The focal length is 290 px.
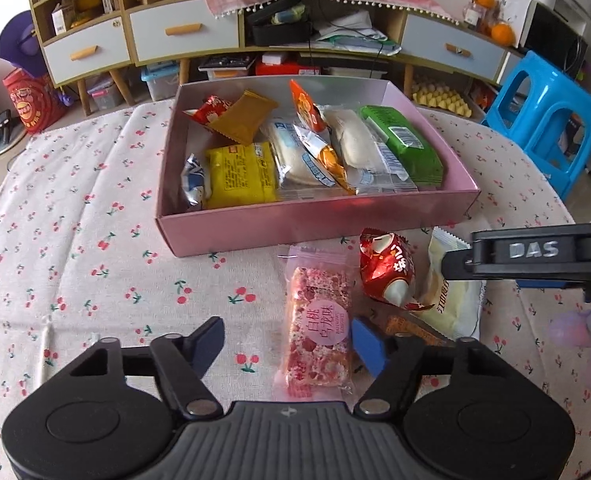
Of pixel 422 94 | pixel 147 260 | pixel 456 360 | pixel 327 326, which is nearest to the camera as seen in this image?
pixel 456 360

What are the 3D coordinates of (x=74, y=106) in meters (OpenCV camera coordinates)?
(-0.991, -0.623, 0.937)

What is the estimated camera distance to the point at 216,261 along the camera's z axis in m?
0.200

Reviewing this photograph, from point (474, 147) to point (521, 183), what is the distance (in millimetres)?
82

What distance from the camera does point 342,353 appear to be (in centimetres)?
14.6

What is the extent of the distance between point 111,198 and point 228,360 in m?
0.185

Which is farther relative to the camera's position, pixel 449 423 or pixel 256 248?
pixel 256 248

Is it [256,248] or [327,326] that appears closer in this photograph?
[327,326]

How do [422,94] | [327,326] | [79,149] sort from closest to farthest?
1. [327,326]
2. [79,149]
3. [422,94]

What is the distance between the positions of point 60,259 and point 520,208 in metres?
0.476

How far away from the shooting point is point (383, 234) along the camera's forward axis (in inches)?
7.68

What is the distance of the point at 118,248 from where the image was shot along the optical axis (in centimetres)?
20.1

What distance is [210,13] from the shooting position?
2.239 ft

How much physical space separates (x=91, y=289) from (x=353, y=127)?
242 millimetres

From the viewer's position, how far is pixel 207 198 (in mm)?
205

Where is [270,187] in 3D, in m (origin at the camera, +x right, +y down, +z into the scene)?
(-0.018, -0.039, 0.214)

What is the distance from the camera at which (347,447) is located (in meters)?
0.046

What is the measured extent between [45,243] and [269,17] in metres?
0.875

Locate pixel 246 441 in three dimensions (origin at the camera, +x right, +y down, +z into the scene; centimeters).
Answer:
(-0.9, 4.0, 4.7)

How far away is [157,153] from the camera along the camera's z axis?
0.878ft

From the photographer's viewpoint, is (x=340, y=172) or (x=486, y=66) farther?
(x=486, y=66)

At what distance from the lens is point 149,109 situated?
32.0 centimetres

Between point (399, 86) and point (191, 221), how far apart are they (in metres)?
1.205
